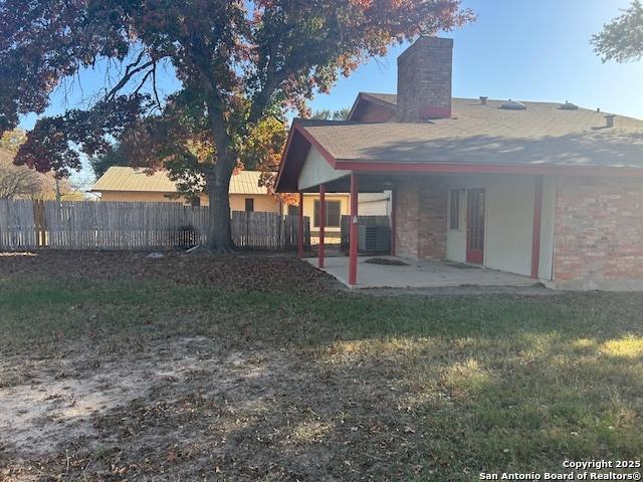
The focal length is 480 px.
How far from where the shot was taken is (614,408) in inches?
137

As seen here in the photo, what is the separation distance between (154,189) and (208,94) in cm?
1332

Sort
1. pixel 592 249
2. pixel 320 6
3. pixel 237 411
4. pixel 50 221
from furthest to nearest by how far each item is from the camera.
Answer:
pixel 50 221
pixel 320 6
pixel 592 249
pixel 237 411

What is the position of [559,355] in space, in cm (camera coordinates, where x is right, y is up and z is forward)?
(236, -114, 473)

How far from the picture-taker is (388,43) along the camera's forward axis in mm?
15969

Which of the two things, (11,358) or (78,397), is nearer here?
(78,397)

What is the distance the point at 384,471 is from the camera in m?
2.74

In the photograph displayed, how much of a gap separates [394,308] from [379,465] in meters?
4.22

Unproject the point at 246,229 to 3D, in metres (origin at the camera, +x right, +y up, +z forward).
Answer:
(-2.69, 0.42, 17.16)

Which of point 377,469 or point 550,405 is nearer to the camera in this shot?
point 377,469

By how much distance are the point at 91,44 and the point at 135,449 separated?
12603mm

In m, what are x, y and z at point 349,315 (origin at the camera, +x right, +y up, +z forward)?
(0.38, -1.02, 6.48)

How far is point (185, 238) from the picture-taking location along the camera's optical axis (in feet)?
55.8

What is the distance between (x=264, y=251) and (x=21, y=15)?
968 cm

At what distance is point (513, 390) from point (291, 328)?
280 cm

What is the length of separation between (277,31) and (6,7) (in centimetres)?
724

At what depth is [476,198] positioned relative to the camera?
38.3 ft

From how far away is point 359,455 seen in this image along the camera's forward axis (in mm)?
2920

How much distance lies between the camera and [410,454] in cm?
291

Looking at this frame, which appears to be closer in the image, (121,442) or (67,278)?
(121,442)

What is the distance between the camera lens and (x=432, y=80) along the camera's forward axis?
12570mm

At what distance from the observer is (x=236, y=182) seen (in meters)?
28.0

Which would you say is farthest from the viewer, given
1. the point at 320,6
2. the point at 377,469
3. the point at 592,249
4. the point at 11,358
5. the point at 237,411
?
the point at 320,6
